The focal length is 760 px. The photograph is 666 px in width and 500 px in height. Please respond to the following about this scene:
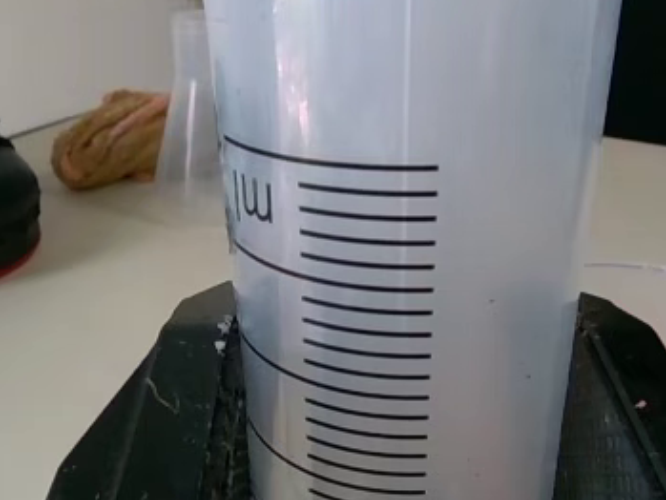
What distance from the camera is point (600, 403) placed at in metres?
0.071

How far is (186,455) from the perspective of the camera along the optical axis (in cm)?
6.4

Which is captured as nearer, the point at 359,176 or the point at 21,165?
the point at 359,176

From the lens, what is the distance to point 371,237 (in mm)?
65

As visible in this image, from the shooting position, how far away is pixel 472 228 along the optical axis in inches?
2.56

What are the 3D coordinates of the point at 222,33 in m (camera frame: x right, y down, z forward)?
(-0.010, -0.020, 0.070)

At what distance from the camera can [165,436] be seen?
65 mm

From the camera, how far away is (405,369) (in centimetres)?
6.9

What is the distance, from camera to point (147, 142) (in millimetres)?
540

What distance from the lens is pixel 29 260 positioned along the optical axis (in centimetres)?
44.4

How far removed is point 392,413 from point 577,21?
0.039 m

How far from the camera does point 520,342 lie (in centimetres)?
7.1

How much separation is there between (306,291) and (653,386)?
1.31 inches

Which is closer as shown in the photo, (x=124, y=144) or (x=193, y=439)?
(x=193, y=439)

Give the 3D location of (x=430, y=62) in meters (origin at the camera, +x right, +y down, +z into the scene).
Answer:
(0.008, -0.015, 0.061)

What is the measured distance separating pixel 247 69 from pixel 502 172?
2.4cm

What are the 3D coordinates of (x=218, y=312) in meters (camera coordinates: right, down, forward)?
(-0.013, 0.007, 0.082)

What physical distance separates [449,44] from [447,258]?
18 mm

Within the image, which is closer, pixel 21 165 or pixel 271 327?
pixel 271 327

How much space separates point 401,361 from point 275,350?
0.53 inches

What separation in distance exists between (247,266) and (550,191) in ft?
0.098
